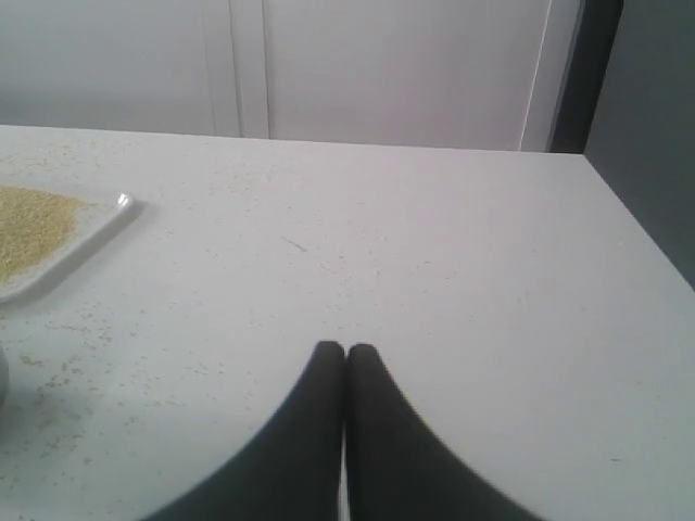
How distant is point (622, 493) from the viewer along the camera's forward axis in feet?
0.99

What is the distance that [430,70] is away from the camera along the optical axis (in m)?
1.12

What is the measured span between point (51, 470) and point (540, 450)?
0.28m

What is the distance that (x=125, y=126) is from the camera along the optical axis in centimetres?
130.3

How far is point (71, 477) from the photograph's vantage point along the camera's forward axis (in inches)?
11.90

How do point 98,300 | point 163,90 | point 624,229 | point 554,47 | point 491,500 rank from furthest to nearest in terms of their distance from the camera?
point 163,90, point 554,47, point 624,229, point 98,300, point 491,500

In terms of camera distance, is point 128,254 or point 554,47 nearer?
point 128,254

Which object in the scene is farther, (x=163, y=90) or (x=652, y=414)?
(x=163, y=90)

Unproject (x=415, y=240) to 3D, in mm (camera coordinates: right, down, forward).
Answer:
(69, 1, 529)

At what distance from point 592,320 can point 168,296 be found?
1.127 feet

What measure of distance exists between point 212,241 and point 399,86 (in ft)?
2.51

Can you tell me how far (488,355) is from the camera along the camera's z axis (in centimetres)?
39.3

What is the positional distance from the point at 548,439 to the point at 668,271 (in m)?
0.25

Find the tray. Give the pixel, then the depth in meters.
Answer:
[114, 212], 0.548 meters

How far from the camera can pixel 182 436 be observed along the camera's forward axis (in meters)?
0.33

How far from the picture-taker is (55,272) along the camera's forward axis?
17.94 inches

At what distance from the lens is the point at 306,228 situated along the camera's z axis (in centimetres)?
54.3

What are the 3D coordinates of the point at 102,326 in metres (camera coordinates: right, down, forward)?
(-0.186, 0.066, 0.411)
